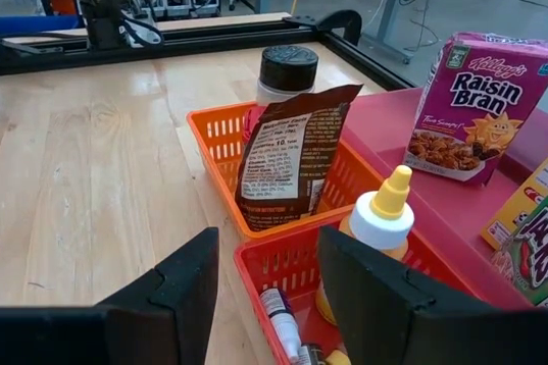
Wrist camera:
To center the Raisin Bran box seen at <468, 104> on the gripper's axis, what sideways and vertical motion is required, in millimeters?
183 mm right, then 21 mm up
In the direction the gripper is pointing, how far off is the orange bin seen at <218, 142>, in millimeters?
~217 mm
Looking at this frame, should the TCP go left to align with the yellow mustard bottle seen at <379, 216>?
no
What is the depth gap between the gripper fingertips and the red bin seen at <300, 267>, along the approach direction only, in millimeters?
~87 mm
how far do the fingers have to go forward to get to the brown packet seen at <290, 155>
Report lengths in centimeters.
~11.1 cm
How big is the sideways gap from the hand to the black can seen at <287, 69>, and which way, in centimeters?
2.8 cm right
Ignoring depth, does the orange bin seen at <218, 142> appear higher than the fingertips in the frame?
yes
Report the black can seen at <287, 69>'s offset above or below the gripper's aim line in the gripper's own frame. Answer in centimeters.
4.8 cm up
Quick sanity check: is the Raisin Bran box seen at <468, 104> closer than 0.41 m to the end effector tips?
yes
